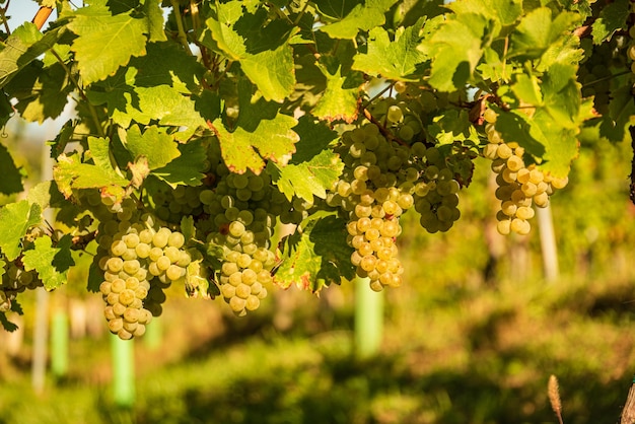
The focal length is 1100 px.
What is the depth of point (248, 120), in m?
1.06
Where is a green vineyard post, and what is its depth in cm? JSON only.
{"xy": [367, 319], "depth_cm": 453.6}
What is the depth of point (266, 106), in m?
1.06
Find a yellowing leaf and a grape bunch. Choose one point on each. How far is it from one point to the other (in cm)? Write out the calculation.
Yellowing leaf: at (106, 42), depth: about 102.7 cm
Grape bunch: at (373, 201), depth: about 114.3 cm
Gap in the image plane: about 29.5 cm
Depth gap = 114.3 - 102.7 = 11.6 cm
Distance = sqrt(gap in the image plane^2 + depth gap^2) = sqrt(29.5^2 + 11.6^2) = 31.7 cm
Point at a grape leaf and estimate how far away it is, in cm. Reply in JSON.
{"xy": [149, 106], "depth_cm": 108.5}
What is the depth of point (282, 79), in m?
1.03
